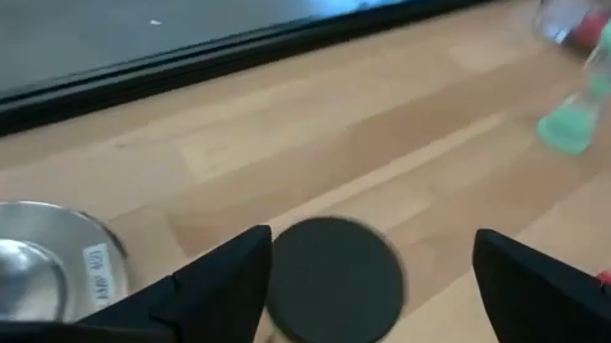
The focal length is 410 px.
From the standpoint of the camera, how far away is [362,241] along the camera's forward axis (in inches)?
5.43

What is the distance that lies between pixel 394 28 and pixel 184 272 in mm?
411

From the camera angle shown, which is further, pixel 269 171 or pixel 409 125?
pixel 409 125

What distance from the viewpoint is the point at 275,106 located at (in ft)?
1.086

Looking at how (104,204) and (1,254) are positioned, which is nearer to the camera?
(1,254)

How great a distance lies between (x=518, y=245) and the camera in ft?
0.293

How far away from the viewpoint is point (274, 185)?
278 mm

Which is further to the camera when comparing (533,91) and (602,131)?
(533,91)

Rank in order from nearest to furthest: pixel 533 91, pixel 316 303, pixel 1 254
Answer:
pixel 316 303
pixel 1 254
pixel 533 91

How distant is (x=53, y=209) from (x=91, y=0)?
7.134 feet

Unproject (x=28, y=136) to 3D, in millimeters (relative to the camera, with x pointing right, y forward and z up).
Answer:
(-186, 286, 24)

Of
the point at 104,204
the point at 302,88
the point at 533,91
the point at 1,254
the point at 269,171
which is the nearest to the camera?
the point at 1,254

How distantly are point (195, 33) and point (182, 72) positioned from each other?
1.732 meters

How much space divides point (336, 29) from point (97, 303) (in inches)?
12.25

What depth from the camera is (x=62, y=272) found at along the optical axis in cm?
18.6

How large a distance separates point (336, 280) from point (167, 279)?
64mm

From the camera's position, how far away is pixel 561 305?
0.068m

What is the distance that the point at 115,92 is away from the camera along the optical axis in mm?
310

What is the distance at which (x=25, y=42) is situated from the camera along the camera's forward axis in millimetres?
1752

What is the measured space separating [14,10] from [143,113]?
208.3 cm

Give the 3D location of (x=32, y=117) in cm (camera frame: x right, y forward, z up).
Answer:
(-18.6, 28.9, 3.7)

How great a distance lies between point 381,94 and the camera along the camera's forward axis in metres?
0.355

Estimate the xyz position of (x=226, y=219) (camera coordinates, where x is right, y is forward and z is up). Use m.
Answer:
(-0.048, 0.256, -0.030)
